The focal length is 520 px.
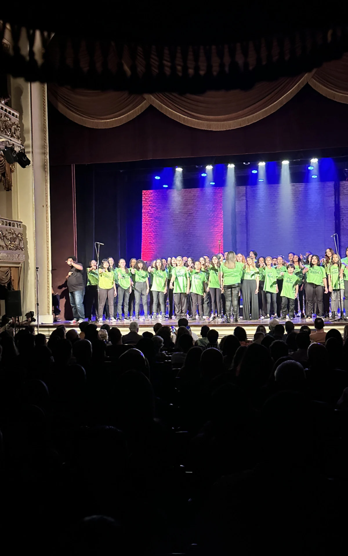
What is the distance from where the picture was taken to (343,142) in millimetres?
11500

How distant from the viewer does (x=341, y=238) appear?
1523cm

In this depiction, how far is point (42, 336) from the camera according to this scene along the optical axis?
580cm

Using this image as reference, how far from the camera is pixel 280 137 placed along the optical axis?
11.9 metres

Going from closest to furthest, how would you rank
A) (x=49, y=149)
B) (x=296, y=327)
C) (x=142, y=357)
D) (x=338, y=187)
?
(x=142, y=357)
(x=296, y=327)
(x=49, y=149)
(x=338, y=187)

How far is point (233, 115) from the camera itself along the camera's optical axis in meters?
11.6

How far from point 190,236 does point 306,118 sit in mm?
5643

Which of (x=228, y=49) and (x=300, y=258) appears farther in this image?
(x=300, y=258)

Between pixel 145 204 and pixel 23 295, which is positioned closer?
pixel 23 295

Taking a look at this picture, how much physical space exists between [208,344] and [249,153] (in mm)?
7790

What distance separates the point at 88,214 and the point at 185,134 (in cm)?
354

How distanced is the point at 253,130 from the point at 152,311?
16.3 ft

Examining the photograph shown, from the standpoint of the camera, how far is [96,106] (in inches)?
473

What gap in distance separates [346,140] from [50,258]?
24.5 feet

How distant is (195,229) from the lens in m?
16.1

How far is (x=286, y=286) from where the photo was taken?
1186cm

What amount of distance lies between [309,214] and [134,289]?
6147 mm

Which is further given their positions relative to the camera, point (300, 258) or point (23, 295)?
point (300, 258)

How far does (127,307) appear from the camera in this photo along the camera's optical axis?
508 inches

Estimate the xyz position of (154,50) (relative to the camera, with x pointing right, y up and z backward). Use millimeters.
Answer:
(-432, 4960, -11273)

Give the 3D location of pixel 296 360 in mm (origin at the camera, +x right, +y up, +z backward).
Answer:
(1112, -746, -4703)

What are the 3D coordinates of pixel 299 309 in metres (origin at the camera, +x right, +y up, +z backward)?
(3.28, -0.83, -13.54)

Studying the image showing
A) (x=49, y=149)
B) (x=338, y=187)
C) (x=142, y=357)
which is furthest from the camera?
(x=338, y=187)
